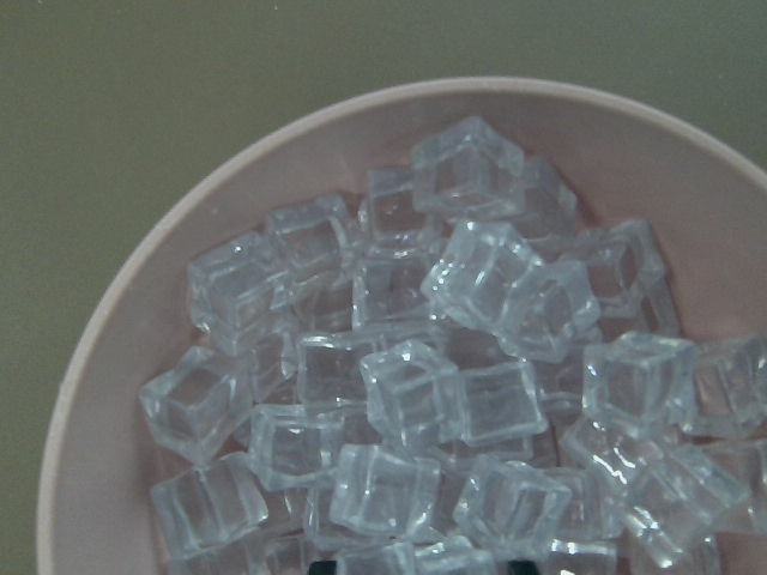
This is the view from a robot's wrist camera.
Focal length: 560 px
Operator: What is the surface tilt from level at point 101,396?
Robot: 80 deg
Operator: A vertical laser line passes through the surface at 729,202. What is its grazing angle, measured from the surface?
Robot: 8 deg
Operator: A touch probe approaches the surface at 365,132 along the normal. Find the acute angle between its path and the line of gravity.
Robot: 78 deg
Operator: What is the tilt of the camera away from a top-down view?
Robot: 5 deg
